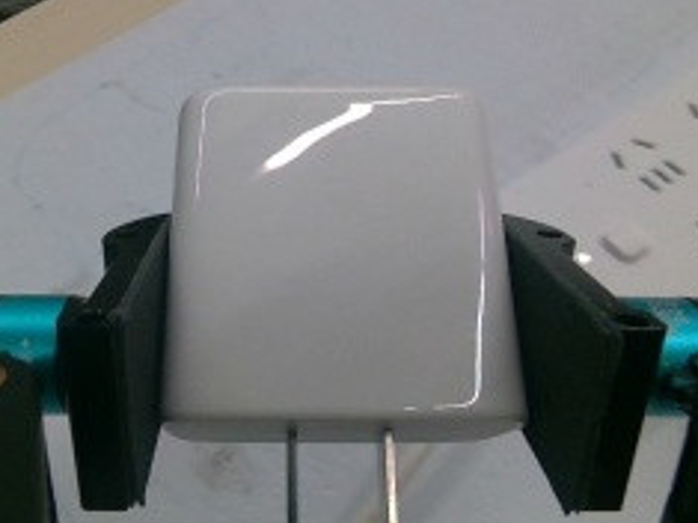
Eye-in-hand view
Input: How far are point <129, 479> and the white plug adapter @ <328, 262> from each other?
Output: 4.2 cm.
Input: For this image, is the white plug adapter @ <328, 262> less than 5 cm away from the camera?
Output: Nope.
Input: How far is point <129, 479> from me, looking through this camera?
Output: 8.0 cm.
